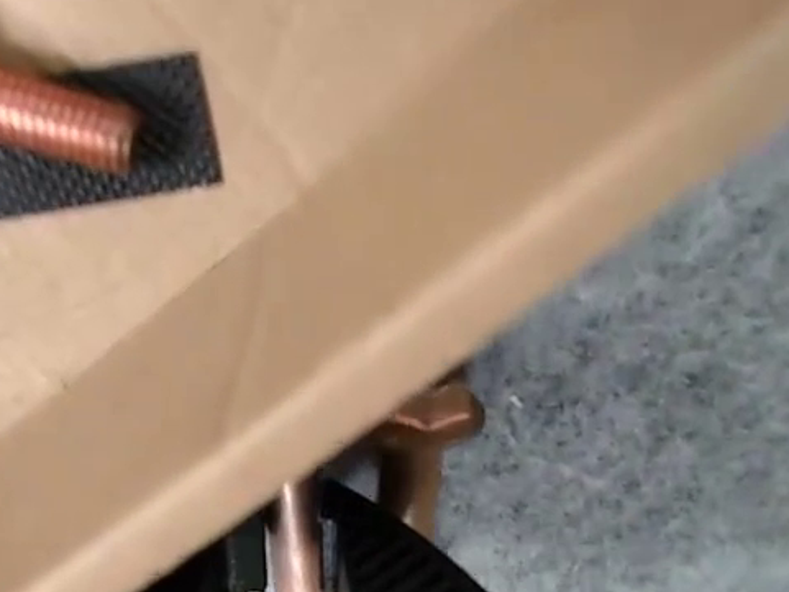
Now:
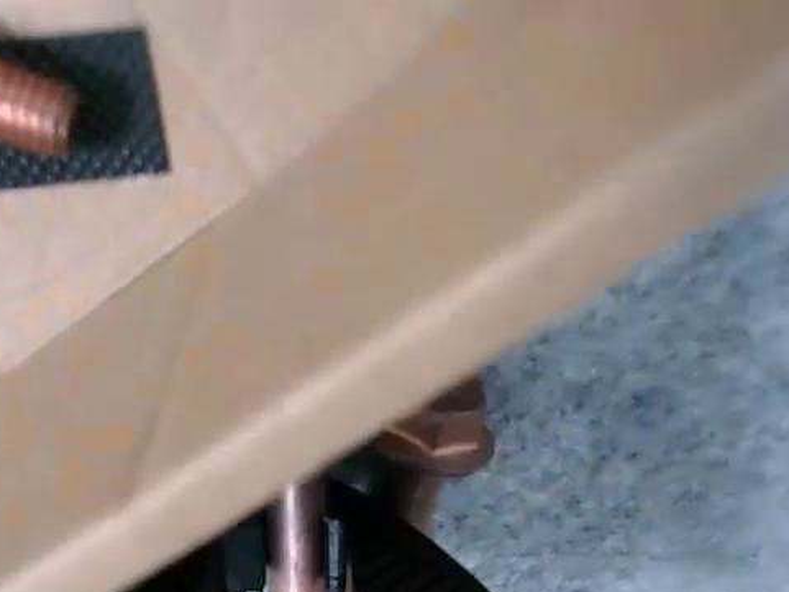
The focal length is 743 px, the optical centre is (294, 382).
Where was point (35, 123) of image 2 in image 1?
moved
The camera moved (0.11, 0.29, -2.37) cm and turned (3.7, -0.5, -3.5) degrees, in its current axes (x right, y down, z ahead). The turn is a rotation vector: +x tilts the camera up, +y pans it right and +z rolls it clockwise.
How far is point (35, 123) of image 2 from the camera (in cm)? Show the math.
Match in image 1: it moved, so can't triangulate
Depth ≈ 9.6 cm
